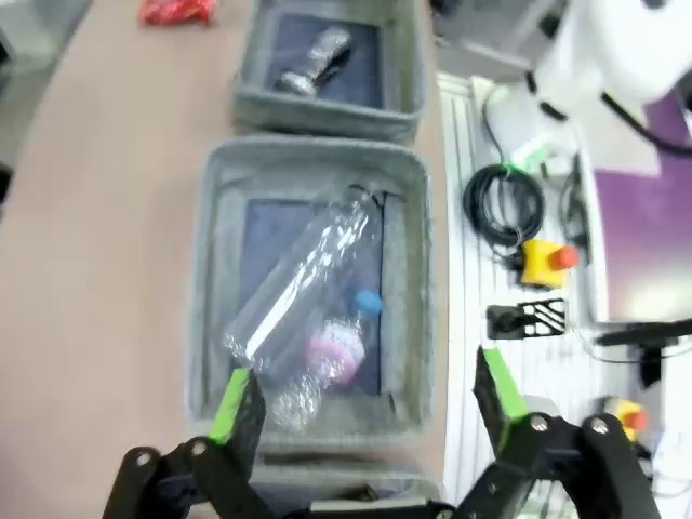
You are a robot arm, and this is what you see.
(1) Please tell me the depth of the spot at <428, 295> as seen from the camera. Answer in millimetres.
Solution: 351mm
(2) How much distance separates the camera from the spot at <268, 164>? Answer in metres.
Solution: 0.412m
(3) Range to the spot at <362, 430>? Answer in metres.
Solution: 0.351m
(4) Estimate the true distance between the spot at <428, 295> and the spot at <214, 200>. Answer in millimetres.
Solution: 234mm
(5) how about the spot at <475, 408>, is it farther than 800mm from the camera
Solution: nope
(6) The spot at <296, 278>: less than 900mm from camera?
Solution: yep
